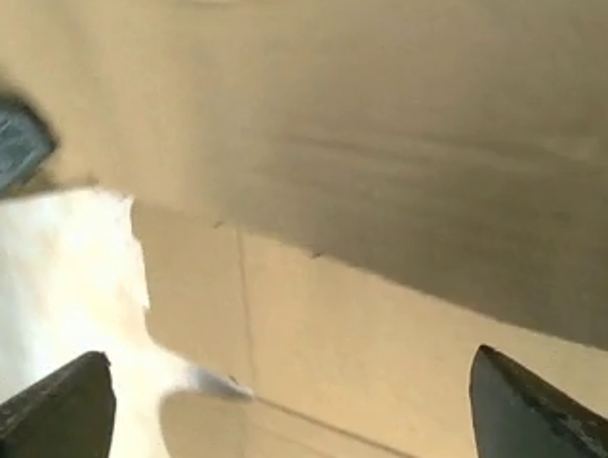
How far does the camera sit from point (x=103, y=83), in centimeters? Point (x=103, y=83) sits about 16.5 centimeters away.
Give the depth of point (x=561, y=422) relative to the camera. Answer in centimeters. Close to 10.3 centimeters.
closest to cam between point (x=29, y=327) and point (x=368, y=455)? Point (x=368, y=455) is in front.
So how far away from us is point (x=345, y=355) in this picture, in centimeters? Looks like 23.6 centimeters.
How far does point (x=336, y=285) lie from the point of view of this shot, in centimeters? About 23.3 centimeters from the camera.
